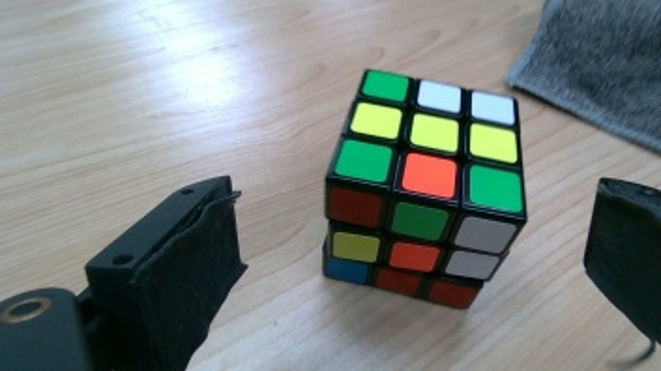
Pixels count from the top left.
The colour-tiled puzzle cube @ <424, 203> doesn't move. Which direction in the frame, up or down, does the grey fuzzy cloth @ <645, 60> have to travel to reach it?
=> Down.
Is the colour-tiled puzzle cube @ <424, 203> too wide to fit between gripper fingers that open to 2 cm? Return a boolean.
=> True
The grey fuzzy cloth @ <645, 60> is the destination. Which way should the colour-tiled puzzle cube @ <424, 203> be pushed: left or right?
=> Right.
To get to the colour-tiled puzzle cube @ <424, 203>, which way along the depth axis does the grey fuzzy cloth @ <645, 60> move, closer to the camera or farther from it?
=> Closer.
